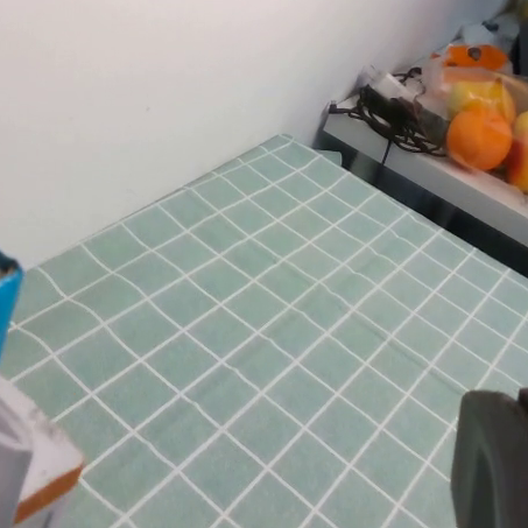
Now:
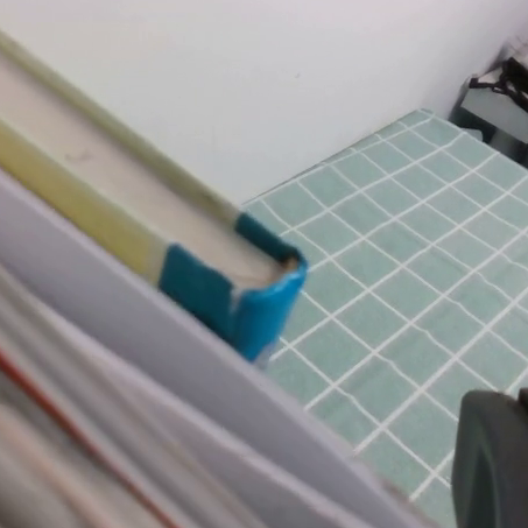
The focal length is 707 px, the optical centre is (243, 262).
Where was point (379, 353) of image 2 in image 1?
[225, 362]
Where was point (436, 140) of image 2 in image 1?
[294, 163]
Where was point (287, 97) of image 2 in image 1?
[137, 129]
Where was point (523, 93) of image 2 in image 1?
[377, 117]
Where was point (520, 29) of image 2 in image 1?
[375, 58]
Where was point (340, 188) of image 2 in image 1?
[200, 210]
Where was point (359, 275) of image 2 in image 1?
[212, 291]
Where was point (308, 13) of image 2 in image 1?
[148, 54]
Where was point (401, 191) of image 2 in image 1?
[258, 211]
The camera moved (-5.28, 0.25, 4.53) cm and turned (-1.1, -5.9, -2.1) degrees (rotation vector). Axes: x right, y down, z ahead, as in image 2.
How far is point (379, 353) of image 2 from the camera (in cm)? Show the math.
Same point in image 1: (225, 362)
Lens distortion: small
With the camera's turn undone = (225, 362) rotated by (1.1, 5.9, 2.1) degrees = (294, 349)
Shift in x = 294 − 379 = -85 px
Pixels from centre = 294 − 243 = 51 px
Depth = (focal length × move right − pixels from centre × move ahead) / shift = (707 × (-5.28) − 51 × 4.53) / (-85) = (-3732.96 − 231.03) / (-85) = -3963.99 / (-85) = 46.6 cm
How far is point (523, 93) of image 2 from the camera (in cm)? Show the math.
Same point in image 1: (377, 117)
Lens distortion: small
With the camera's turn undone = (377, 117) rotated by (1.1, 5.9, 2.1) degrees = (461, 105)
Shift in x = 461 − 523 = -62 px
Pixels from centre = 461 − 243 = 218 px
Depth = (focal length × move right − pixels from centre × move ahead) / shift = (707 × (-5.28) − 218 × 4.53) / (-62) = (-3732.96 − 987.54) / (-62) = -4720.5 / (-62) = 76.1 cm
